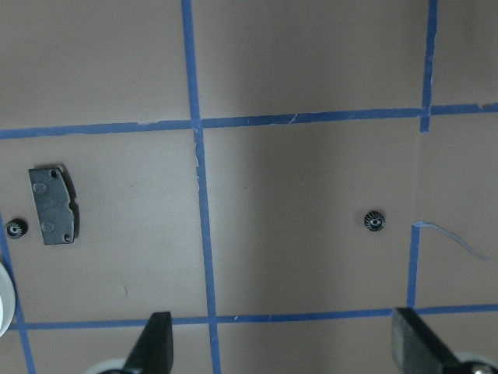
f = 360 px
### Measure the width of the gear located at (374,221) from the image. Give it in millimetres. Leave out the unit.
22

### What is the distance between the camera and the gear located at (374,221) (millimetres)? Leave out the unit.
409

